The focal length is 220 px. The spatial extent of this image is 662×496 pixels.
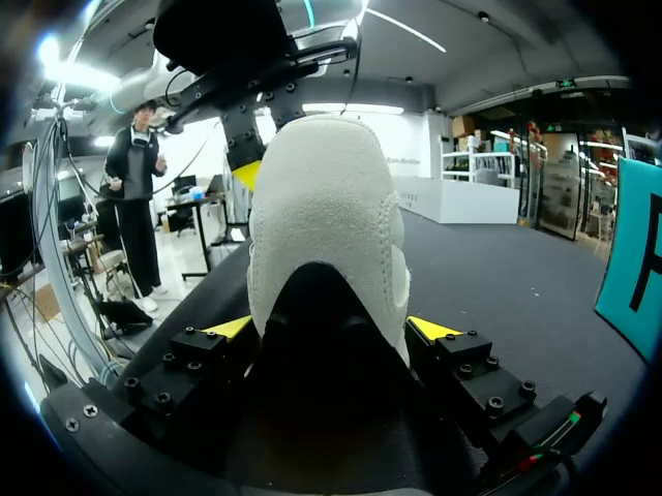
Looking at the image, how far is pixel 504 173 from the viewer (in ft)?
8.371

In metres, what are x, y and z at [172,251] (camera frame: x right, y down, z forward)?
(-2.439, 0.118, 2.681)

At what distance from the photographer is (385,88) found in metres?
3.894

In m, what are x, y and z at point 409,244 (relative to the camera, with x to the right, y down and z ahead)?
(0.117, 0.001, 0.322)

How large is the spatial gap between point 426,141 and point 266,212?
5.208 metres

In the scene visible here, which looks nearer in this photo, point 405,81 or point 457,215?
point 457,215

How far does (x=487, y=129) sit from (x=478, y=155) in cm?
132.0

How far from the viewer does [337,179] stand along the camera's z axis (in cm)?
7.7

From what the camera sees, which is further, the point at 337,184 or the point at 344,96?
the point at 344,96

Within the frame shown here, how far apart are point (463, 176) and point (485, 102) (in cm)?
171.9

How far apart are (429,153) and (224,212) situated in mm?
4315

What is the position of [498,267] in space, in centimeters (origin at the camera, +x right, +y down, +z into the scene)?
(21.0, 3.0, 21.9)

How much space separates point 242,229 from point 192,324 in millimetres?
1935

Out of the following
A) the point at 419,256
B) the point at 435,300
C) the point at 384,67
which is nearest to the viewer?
the point at 435,300

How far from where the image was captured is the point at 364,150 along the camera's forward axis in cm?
8.2

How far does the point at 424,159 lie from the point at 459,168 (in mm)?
835

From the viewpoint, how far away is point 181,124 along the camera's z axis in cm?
11.7

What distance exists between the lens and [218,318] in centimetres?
14.9

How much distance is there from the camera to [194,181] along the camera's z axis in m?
3.808

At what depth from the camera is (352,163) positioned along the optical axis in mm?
79

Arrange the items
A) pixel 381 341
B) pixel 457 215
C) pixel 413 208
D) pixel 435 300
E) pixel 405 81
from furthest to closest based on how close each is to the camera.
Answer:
pixel 405 81
pixel 413 208
pixel 457 215
pixel 435 300
pixel 381 341

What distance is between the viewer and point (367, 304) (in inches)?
2.94

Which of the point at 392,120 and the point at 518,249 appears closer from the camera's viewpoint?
the point at 518,249
